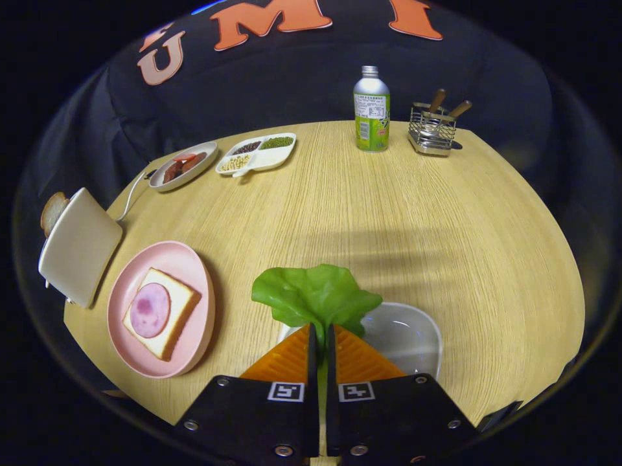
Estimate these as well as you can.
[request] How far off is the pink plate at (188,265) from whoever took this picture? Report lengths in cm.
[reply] It's about 23.3 centimetres away.
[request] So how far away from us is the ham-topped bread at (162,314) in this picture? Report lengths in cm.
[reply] The camera is 18.4 centimetres from the ham-topped bread at (162,314).
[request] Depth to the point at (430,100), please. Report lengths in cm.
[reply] About 44.0 centimetres from the camera.
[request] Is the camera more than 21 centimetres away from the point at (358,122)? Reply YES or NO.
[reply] YES
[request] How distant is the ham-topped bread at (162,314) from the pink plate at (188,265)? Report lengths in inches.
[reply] Roughly 3.1 inches.
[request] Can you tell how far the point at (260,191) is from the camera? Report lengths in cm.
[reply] 33.7 centimetres from the camera.
